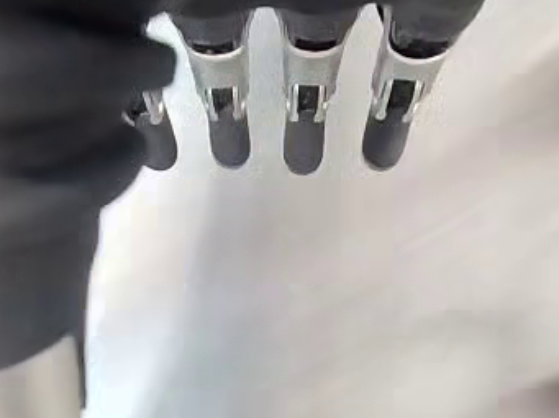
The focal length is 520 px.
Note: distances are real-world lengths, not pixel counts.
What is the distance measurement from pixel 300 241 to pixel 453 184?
0.468 feet

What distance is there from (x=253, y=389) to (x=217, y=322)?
74mm

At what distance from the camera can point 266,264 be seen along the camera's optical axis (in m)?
0.489

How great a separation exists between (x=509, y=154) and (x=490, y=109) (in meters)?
0.042

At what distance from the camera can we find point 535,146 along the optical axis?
0.452m

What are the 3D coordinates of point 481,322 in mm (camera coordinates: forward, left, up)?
(443, -174, -98)

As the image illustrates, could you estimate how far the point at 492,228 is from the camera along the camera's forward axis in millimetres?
451

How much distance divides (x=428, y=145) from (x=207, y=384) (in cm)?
29.9

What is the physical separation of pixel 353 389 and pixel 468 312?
122 mm

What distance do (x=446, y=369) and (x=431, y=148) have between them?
195 mm

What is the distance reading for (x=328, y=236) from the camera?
481 mm

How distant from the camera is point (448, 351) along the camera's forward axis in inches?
17.55

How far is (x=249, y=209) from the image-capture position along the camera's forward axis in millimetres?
498

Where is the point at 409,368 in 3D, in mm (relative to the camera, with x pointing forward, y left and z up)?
(451, -116, -142)

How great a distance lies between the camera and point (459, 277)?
0.452 meters

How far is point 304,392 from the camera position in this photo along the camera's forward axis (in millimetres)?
468

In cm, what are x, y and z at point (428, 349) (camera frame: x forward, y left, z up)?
(44.9, -13.2, -12.5)

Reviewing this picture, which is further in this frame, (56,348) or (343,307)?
(343,307)

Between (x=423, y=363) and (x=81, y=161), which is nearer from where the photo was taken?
(x=81, y=161)

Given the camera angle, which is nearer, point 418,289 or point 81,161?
point 81,161

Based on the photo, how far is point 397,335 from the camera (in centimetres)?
45.7
